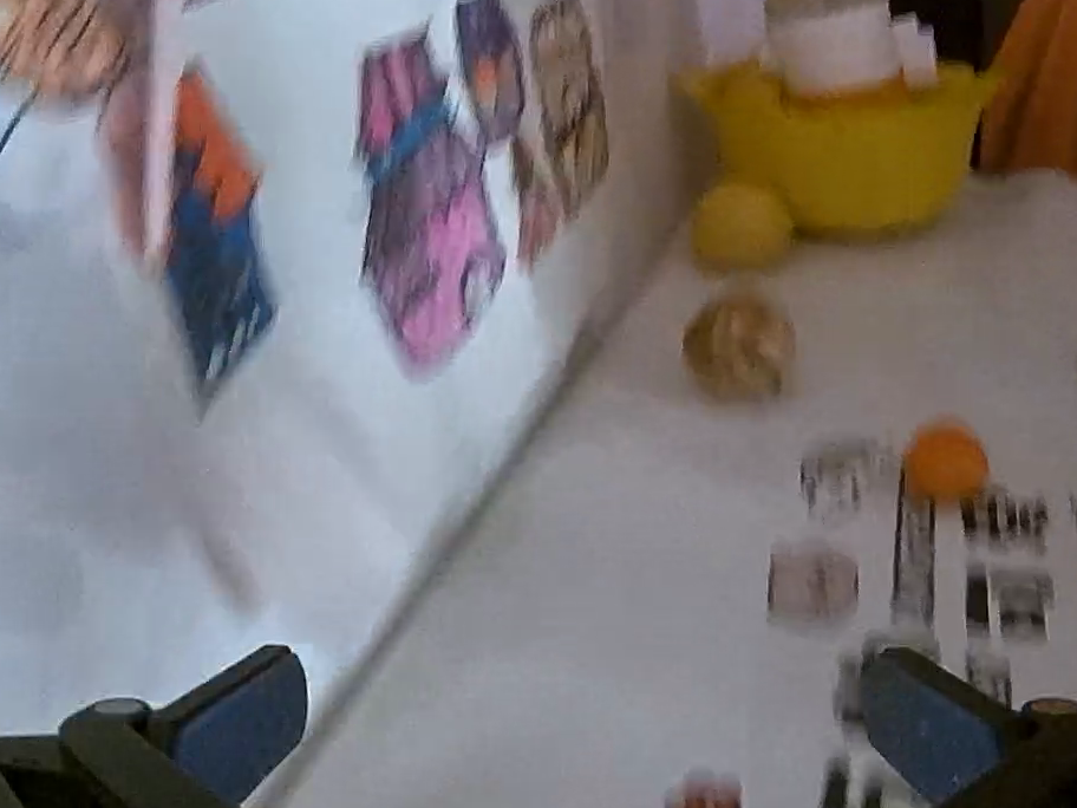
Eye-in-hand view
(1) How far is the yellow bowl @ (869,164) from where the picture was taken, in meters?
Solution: I'd say 0.490 meters.
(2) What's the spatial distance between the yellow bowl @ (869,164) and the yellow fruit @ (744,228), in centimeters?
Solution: My estimate is 8.9 centimeters.
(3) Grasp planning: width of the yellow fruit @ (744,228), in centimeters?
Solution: Looks like 6.1 centimeters.
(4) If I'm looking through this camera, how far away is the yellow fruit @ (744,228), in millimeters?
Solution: The yellow fruit @ (744,228) sits about 498 millimeters away.
